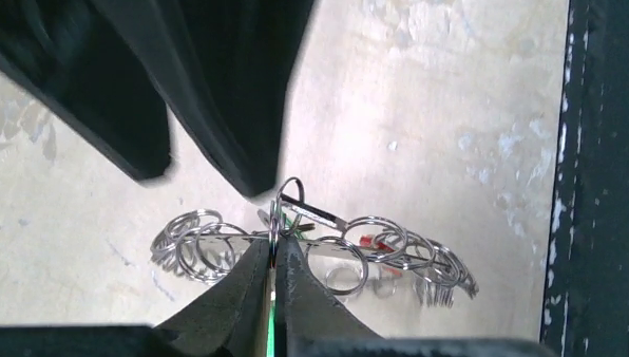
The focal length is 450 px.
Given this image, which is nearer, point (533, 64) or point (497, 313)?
point (497, 313)

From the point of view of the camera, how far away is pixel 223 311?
3.31 inches

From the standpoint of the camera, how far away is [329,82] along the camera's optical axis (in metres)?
0.321

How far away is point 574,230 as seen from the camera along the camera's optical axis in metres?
0.257

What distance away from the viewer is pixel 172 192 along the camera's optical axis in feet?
1.062

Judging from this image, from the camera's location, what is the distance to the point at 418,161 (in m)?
0.291

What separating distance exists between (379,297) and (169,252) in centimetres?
14.5

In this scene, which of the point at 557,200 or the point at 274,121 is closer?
the point at 274,121

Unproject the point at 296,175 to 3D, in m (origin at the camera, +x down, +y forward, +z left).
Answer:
(-0.002, 0.307, 0.013)

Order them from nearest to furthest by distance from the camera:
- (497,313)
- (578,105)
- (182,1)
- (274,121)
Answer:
(182,1), (274,121), (497,313), (578,105)

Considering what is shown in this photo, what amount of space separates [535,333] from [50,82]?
25.6 cm

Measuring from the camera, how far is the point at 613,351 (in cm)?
23.5

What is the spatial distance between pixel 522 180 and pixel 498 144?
26mm

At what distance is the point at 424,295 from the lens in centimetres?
26.7

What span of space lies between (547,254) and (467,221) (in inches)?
1.81

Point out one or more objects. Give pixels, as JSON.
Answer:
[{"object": "keyring", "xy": [375, 256]}]

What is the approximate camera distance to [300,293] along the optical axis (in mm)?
94

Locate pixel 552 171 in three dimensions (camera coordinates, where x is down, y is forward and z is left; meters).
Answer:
(-0.004, 0.271, -0.140)
